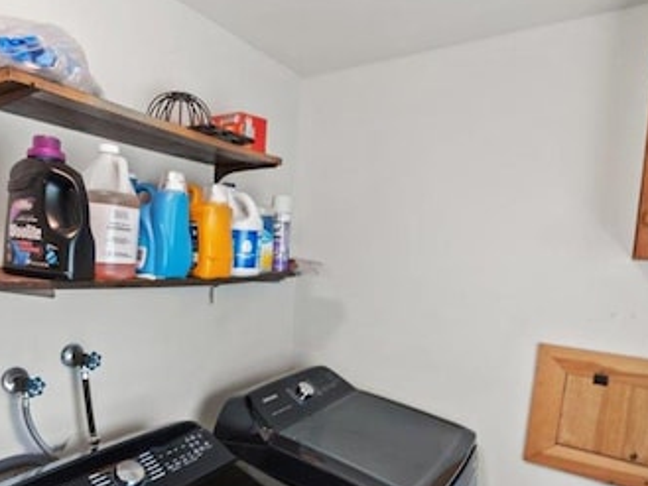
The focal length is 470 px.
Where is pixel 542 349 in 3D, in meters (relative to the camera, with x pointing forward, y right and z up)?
(1.81, 0.76, -0.40)

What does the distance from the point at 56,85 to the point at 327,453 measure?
3.81 feet

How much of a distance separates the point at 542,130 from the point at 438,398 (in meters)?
1.06

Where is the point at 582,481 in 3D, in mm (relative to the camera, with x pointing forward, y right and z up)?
(1732, 878, -847)

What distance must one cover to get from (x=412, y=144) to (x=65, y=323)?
1.49 meters

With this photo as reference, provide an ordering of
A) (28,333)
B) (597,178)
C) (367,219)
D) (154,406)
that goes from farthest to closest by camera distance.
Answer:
(367,219) → (597,178) → (154,406) → (28,333)

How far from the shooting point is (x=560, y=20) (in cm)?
185

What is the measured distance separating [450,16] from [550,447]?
154 cm

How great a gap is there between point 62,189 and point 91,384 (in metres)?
0.66

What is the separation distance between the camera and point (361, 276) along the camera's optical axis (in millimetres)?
2140

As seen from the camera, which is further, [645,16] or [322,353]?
[322,353]

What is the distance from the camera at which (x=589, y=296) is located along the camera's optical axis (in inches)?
69.9

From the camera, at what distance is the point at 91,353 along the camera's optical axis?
1.27 metres

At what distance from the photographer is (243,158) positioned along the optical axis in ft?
5.11

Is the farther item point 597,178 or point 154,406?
point 597,178

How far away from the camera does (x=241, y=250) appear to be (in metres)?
1.41

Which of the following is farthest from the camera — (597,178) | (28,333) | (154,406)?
(597,178)

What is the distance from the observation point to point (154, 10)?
1.51 meters

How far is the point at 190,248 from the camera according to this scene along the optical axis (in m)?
1.22

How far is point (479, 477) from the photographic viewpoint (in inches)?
73.3

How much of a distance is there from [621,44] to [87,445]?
2099mm

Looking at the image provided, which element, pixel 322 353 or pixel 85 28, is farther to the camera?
pixel 322 353

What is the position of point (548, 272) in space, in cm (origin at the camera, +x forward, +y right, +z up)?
(183, 77, -12)
